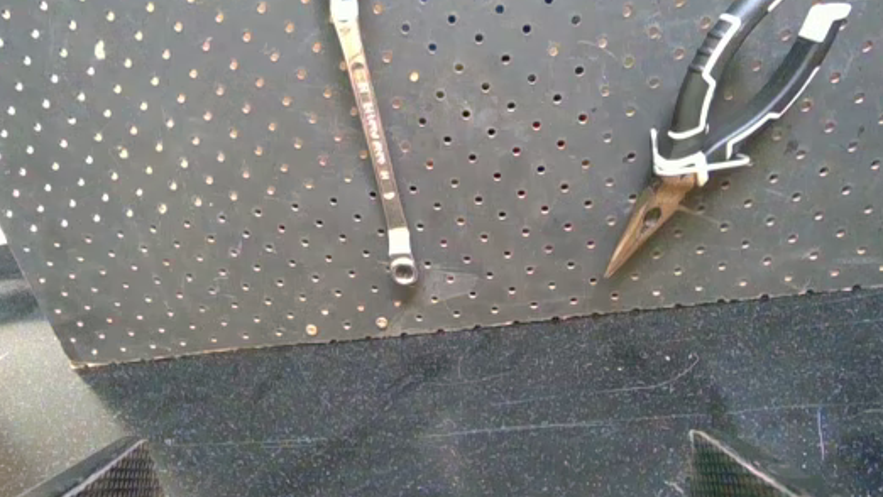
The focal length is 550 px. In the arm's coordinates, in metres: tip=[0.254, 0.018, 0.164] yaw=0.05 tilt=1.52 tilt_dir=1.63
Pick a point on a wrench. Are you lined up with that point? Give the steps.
Wrench: at (369, 122)
Going straight down, the gripper lands: below the image
Error right in the image ≈ -0.038 m
Error up in the image ≈ 0.244 m
Image right, in the arm's axes = (cos(yaw), sin(yaw)) = (cos(0.05), sin(0.05)) = (0.999, 0.050)
Image up, in the arm's axes = (-sin(yaw), cos(yaw)) = (-0.050, 0.999)
Move = error right * image right + error up * image up = -0.038 * (0.999, 0.050) + 0.244 * (-0.050, 0.999) = (-0.050, 0.242) m
Target = tip + move = (0.254, 0.018) + (-0.050, 0.242) = (0.204, 0.260) m
Distance to move = sqrt((-0.050)^2 + 0.242^2) = 0.247 m
Lined up (within 0.02 m)? 0.247 >= 0.02, so no
